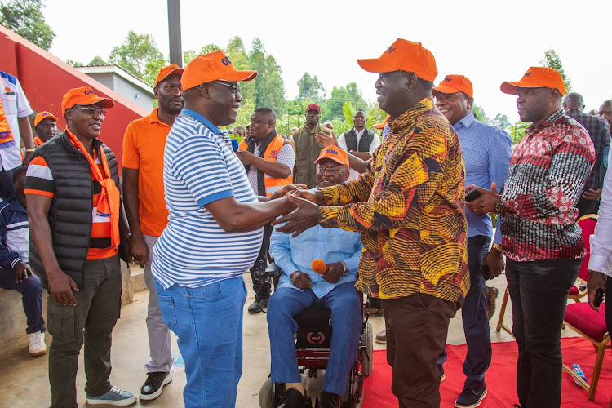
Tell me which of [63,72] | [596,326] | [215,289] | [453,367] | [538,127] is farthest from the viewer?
[63,72]

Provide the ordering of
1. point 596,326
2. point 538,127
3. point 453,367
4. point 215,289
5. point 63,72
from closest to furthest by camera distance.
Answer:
1. point 215,289
2. point 538,127
3. point 596,326
4. point 453,367
5. point 63,72

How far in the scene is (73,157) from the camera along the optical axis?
2623 millimetres

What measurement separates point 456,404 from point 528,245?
4.49ft

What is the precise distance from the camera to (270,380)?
289 centimetres

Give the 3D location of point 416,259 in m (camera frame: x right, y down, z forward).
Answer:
(0.50, 0.25, 1.91)

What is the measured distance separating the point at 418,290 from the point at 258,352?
7.89 ft

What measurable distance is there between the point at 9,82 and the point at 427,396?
5057 millimetres

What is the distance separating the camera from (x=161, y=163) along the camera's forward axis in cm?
306

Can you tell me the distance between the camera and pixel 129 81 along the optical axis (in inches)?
656

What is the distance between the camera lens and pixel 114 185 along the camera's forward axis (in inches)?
116

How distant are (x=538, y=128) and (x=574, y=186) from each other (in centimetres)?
44

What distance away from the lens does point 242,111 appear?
2658cm

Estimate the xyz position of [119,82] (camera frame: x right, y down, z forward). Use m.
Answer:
(-7.25, -4.74, 16.30)

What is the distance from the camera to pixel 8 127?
4.26 metres

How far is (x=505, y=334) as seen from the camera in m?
4.26

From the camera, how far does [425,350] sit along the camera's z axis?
198cm

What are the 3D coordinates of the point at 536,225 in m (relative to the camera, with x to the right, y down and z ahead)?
(1.29, 0.12, 2.35)

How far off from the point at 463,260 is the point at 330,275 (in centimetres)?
117

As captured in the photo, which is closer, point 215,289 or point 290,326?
point 215,289

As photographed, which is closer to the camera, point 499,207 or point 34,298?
point 499,207

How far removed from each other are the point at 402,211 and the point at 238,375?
124 cm

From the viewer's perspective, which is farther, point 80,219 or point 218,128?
point 80,219
